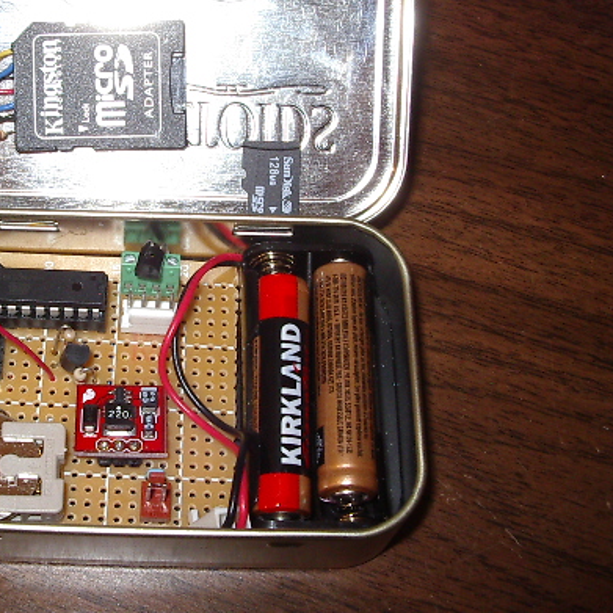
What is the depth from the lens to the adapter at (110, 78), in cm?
20.5
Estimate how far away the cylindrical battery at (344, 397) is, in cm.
20.2
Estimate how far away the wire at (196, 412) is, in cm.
19.4
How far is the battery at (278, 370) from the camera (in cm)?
20.1
